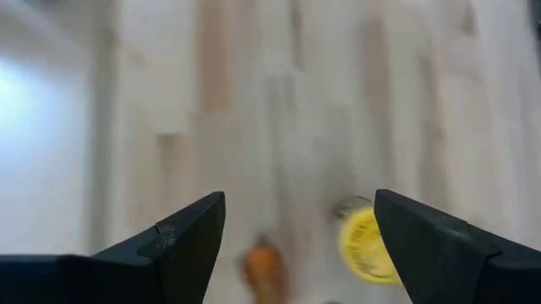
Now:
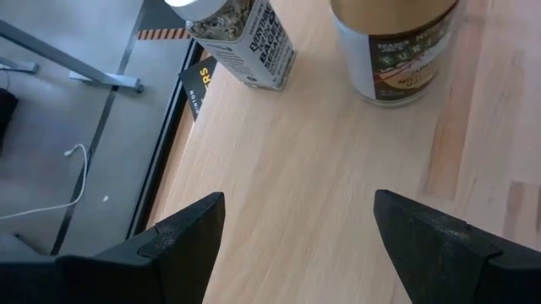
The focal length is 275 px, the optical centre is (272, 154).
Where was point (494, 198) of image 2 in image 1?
[262, 97]
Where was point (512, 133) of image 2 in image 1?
[263, 35]
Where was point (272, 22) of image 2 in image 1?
out of view
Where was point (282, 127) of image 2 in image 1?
out of view
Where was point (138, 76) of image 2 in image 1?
out of view
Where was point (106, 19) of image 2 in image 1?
out of view
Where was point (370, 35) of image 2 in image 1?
out of view
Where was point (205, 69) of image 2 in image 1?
out of view
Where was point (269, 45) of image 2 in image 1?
out of view
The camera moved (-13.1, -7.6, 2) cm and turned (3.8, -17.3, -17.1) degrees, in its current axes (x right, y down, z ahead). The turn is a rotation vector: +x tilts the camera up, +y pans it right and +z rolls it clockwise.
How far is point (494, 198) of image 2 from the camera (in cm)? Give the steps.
Same point in image 1: (262, 97)
Lens distortion: small
Corrected for the turn = (262, 97) rotated by (-3.8, 17.3, 17.1) degrees = (361, 126)
Disparity in x = 361 - 494 = -133 px
Pixels from centre = 361 - 272 = 89 px
Depth = (focal length × move right - pixels from centre × move ahead) / disparity = (275 × (-13.1) - 89 × 2) / (-133) = (-3602.5 - 178) / (-133) = -3780.5 / (-133) = 28.4 cm
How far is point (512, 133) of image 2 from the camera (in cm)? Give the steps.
Same point in image 1: (263, 35)
Lens distortion: small
Corrected for the turn = (263, 35) rotated by (-3.8, 17.3, 17.1) degrees = (380, 65)
Disparity in x = 380 - 512 = -132 px
Pixels from centre = 380 - 272 = 108 px
Depth = (focal length × move right - pixels from centre × move ahead) / disparity = (275 × (-13.1) - 108 × 2) / (-132) = (-3602.5 - 216) / (-132) = -3818.5 / (-132) = 28.9 cm
